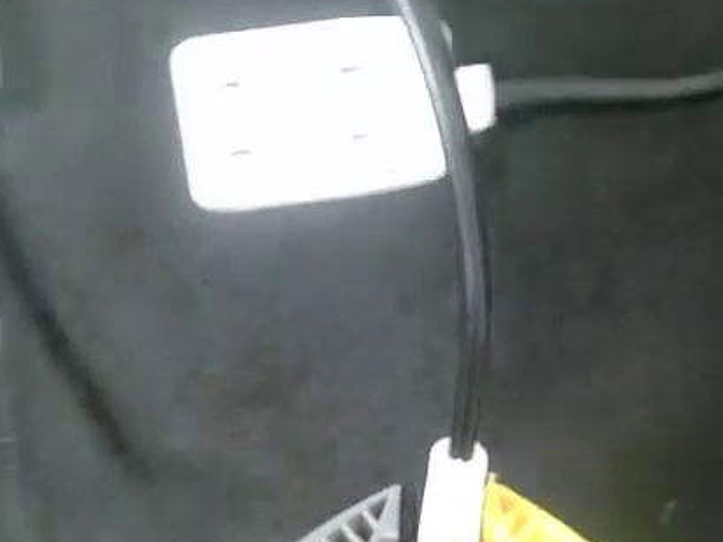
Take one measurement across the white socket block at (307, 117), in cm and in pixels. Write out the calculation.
Physical size ≈ 3.1 cm
Endpoints: (295, 25), (318, 199)
Size in pixels = √((318 − 295)² + (199 − 25)²) = 176 px
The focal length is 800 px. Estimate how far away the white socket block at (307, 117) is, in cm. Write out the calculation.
Depth = focal length × physical size ÷ size in pixels = 800 × 3.1 ÷ 176 = 14.1 cm
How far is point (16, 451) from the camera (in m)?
0.180
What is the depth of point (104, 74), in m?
0.164
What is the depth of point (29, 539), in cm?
18.5
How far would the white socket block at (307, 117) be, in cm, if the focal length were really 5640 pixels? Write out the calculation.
Depth = focal length × physical size ÷ size in pixels = 5640 × 3.1 ÷ 176 = 99.3 cm
